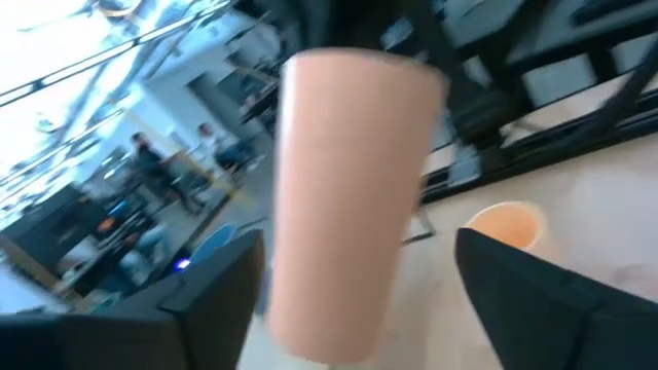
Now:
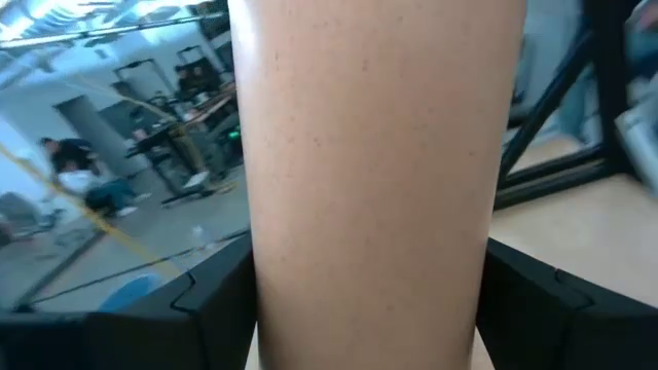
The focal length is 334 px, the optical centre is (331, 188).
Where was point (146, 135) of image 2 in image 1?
[256, 100]
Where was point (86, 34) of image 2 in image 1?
[199, 15]
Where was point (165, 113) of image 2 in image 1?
[270, 77]
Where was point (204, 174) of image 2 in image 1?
hidden
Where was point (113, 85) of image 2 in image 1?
[226, 59]
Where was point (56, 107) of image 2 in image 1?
[187, 85]
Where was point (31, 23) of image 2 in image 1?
[160, 12]
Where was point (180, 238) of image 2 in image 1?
hidden
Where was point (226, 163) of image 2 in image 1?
hidden
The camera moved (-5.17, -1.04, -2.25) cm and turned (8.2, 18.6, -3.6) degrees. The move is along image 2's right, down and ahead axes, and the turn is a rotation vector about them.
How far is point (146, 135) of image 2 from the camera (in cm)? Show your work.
Match in image 1: (256, 100)
Lens distortion: small
Without the rotation = (256, 100) rotated by (-8.2, -18.6, 3.6) degrees = (138, 133)
Parallax in x = 138 - 146 = -8 px, too small to triangulate
Estimated depth ≈ 415.5 cm
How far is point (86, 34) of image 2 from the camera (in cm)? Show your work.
Match in image 1: (199, 15)
Lens distortion: small
Without the rotation = (199, 15) rotated by (-8.2, -18.6, 3.6) degrees = (78, 33)
Parallax in x = 78 - 86 = -8 px, too small to triangulate
Estimated depth ≈ 375.1 cm
